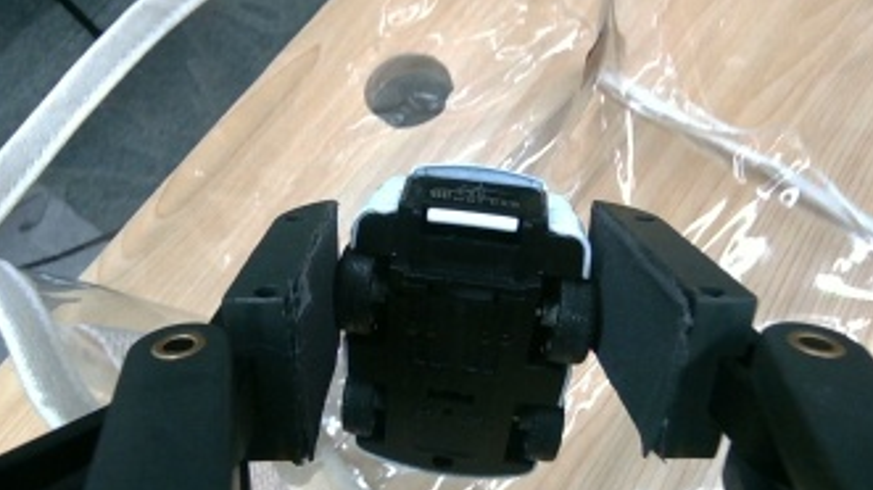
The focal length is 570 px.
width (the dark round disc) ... 0.05 m
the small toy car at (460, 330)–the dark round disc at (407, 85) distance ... 0.25 m
